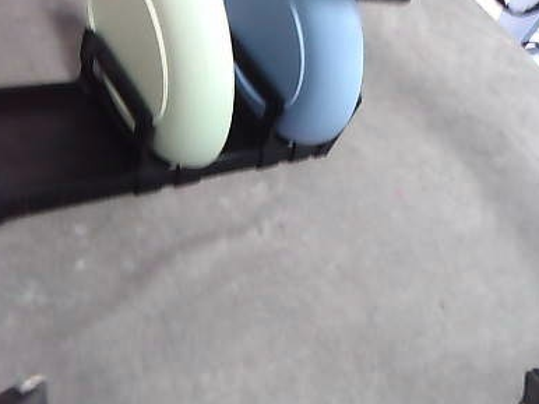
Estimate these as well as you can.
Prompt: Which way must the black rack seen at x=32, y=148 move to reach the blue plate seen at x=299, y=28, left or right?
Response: Right

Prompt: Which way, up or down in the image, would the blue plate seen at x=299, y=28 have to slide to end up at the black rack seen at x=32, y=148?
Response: Down

